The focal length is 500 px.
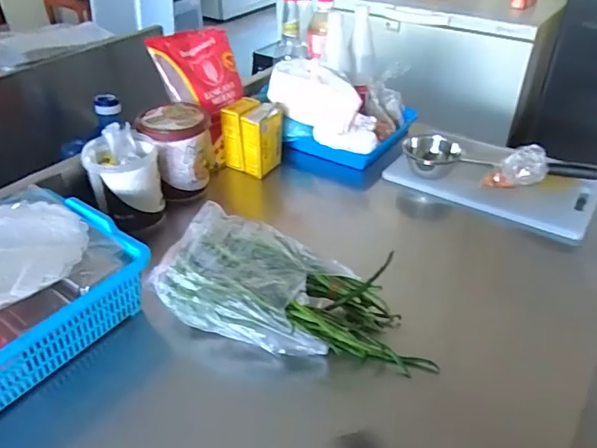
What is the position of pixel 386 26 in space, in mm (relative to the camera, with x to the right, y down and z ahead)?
(368, -826, 2085)

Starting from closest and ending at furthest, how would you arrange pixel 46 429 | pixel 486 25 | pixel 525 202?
1. pixel 46 429
2. pixel 525 202
3. pixel 486 25

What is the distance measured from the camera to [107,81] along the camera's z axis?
8.108 ft

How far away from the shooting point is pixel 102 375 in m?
0.652

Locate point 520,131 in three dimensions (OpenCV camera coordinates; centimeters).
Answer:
(96.0, -40.0, 215.3)

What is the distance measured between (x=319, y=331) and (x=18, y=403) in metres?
0.358

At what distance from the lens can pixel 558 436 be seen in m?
0.532

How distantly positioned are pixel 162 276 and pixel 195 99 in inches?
17.01

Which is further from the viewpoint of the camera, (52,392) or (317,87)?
(317,87)

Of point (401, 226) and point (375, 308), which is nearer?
point (375, 308)

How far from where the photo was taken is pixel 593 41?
5.326 feet

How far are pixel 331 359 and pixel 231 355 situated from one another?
0.132 metres

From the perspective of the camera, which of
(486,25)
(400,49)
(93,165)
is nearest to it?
(93,165)

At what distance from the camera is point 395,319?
25.95 inches

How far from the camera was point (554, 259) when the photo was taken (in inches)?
30.47

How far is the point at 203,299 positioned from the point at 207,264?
0.155ft

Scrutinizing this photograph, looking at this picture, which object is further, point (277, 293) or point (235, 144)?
point (235, 144)

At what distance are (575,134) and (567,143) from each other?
0.041 meters

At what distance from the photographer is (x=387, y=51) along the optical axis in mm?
2136

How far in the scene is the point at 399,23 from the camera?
2054mm

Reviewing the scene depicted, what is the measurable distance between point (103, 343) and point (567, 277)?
0.666 m

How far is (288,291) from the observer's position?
61.0 cm

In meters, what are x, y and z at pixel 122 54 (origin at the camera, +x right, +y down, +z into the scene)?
(-0.862, -0.828, 2.435)
